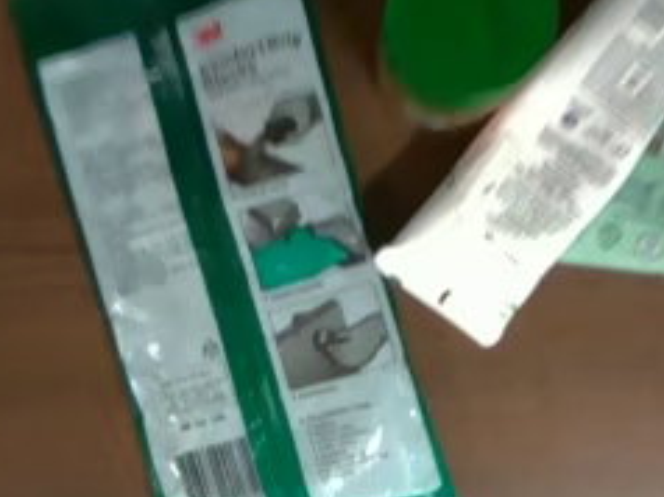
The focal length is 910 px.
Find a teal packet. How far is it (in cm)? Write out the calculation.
Pixel: (168, 34)
Opposite edges: (92, 278), (358, 202)
Size in pixels = sqrt((358 - 92)^2 + (278 - 202)^2) = 277 px
True size: about 13.0 cm
Depth = focal length * true size / size in pixels = 910 * 13.0 / 277 = 42.7 cm
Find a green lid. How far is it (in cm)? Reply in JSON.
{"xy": [472, 23], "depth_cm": 34.0}
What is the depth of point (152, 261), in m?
0.423
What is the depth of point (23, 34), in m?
0.436
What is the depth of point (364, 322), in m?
0.410
